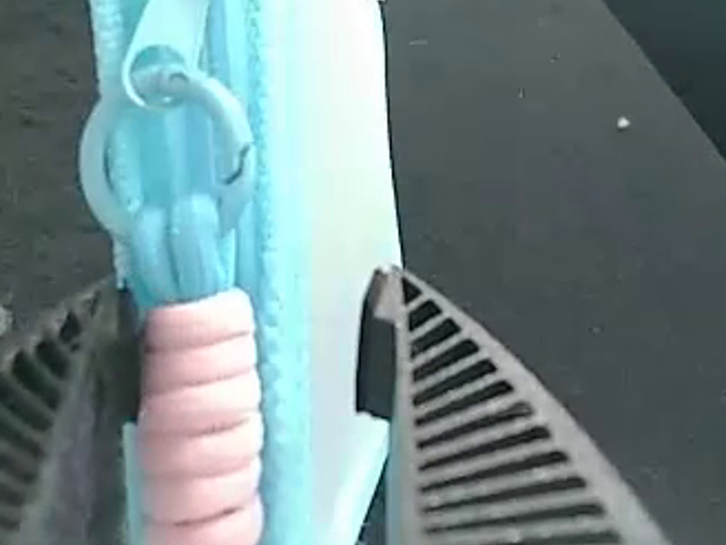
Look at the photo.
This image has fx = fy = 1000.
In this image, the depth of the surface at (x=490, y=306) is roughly 36.4 centimeters.
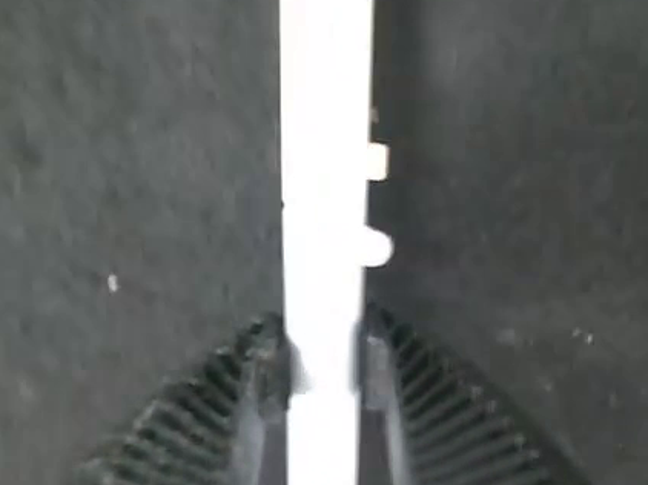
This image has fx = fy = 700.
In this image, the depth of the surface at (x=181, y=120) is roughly 11.9 centimeters.
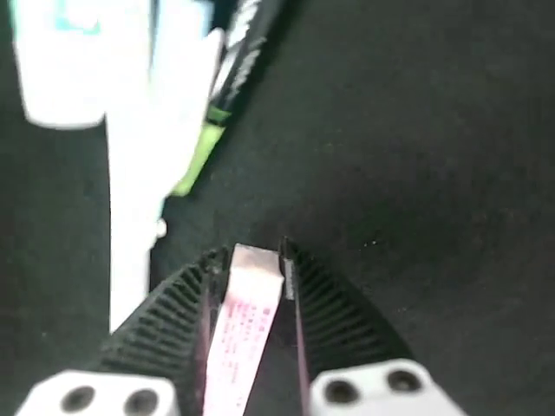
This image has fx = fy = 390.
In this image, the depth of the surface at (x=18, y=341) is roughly 16.9 centimeters.
